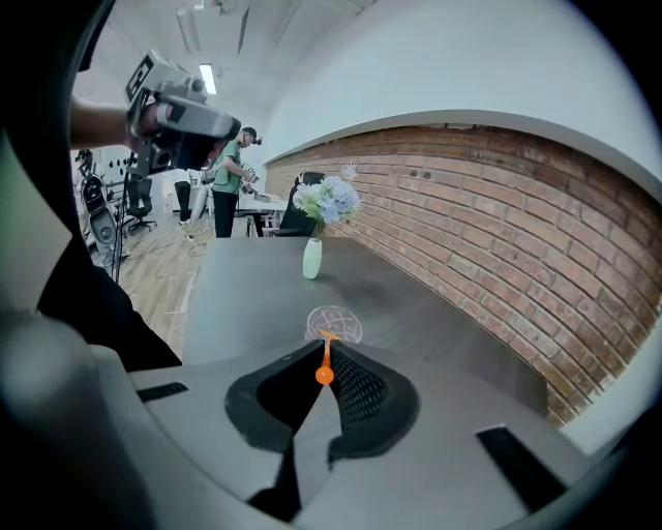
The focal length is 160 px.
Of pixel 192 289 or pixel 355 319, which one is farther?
pixel 192 289

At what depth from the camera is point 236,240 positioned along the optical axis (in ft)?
2.131

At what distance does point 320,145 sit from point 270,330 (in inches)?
62.57

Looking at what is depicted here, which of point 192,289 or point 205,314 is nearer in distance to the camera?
point 205,314

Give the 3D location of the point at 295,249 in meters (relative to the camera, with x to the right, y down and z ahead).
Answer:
(-0.154, -0.065, 0.680)

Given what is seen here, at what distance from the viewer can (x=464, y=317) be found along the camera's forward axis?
45.3cm

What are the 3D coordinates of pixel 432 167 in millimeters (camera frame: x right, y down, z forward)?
(433, -412, 527)

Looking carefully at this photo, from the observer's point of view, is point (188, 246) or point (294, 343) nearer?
point (294, 343)

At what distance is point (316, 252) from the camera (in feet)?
1.539

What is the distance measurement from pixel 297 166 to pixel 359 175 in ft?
4.052

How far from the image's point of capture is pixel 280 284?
1.470 ft

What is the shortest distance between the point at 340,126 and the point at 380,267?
90.4cm

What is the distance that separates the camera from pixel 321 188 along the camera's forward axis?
33.2 cm

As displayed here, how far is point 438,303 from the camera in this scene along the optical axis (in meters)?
0.506

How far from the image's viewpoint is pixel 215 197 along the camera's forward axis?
1.319 meters

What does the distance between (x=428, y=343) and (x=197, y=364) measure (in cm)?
50.4

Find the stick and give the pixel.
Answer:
(324, 364)

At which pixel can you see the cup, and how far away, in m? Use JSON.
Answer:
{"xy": [333, 325], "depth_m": 0.274}

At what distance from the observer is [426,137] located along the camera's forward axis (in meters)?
0.513
